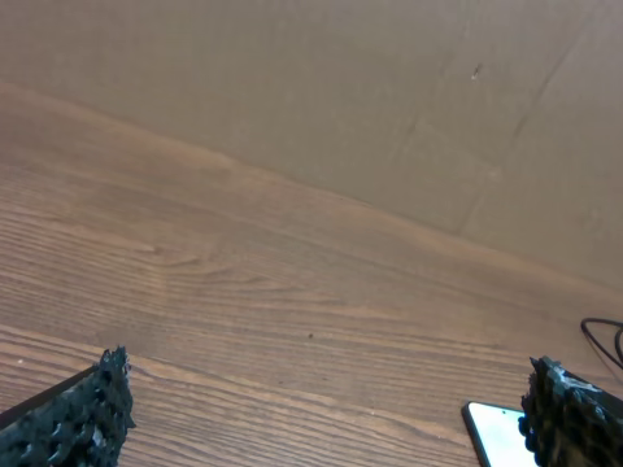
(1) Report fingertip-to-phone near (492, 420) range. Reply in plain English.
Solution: Distance from the fingertips to the phone near (492, 420): 303 mm.
